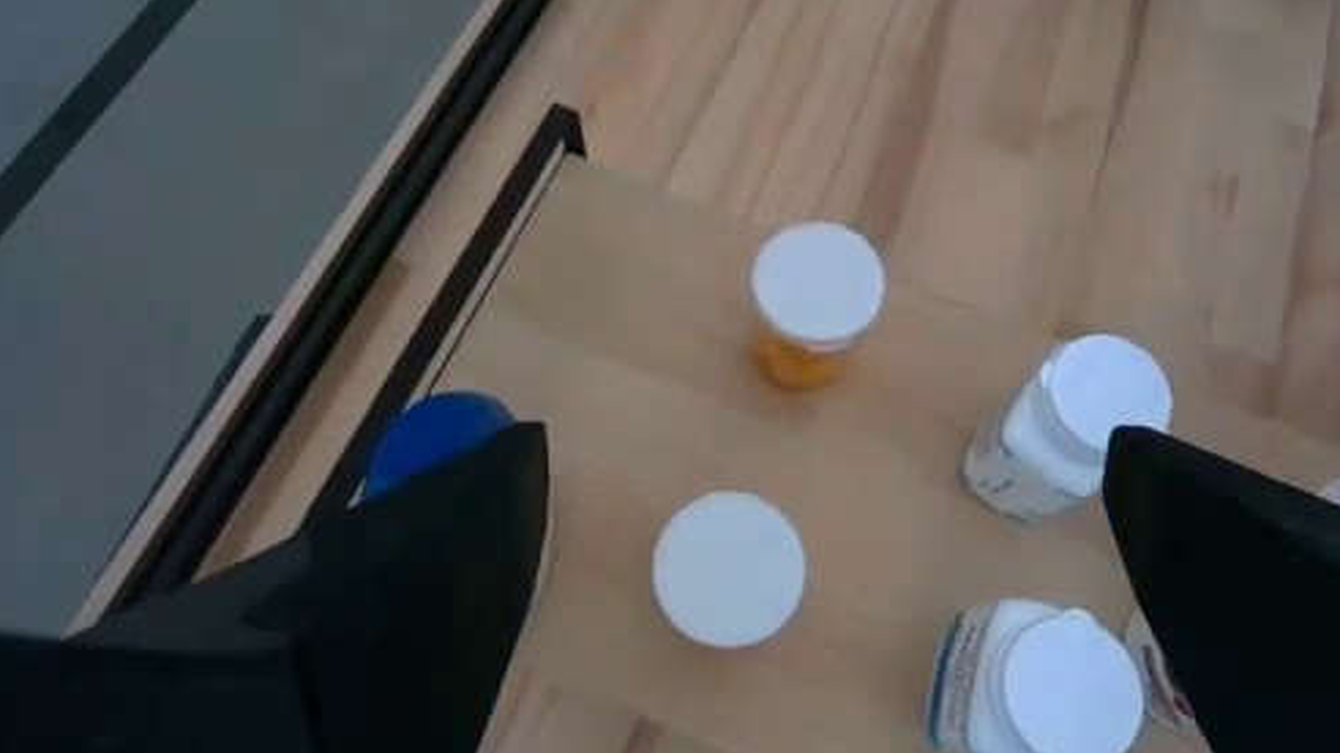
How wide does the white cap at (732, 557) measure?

44mm

